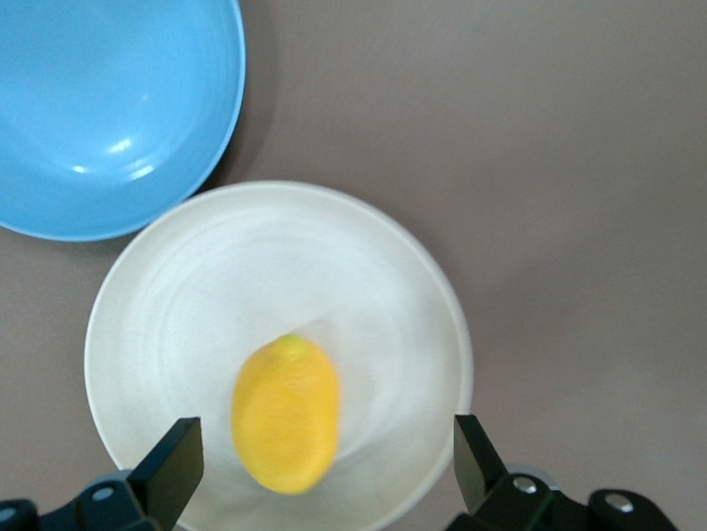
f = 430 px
1. how about the surface at 356,72, is it farther than 200 mm from the camera
A) Yes B) No
A)
2. How far does the surface at 333,256 lie from the point of view of this shot?
A) 51 mm B) 147 mm C) 86 mm D) 249 mm
D)
3. From this vantage point, how far off is the surface at 470,396?
A) 114 mm B) 251 mm
B)
4. What's the camera's distance to the surface at 319,217?
A) 242 mm B) 123 mm
A)
